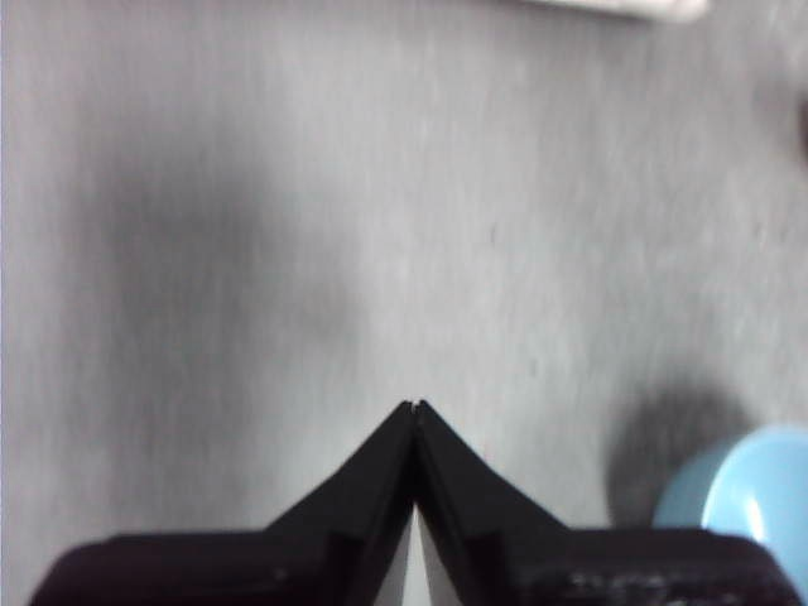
Query: distance gripper fingertips→the blue bowl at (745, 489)?
Result: 0.267 m
